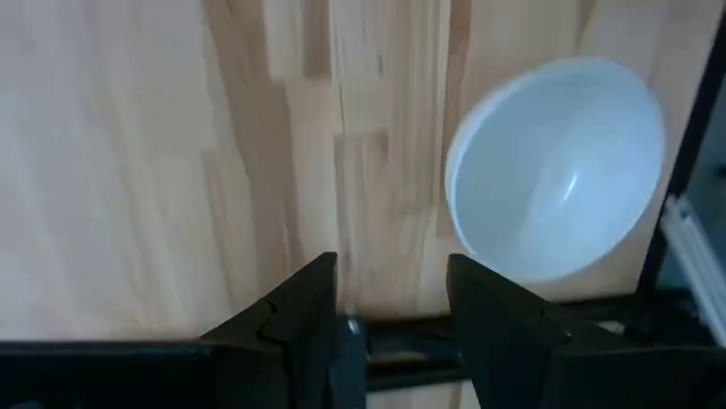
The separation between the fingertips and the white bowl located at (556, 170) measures 25.6 cm.
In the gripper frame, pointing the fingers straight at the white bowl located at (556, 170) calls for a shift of 15.1 cm to the right and 2.1 cm down.
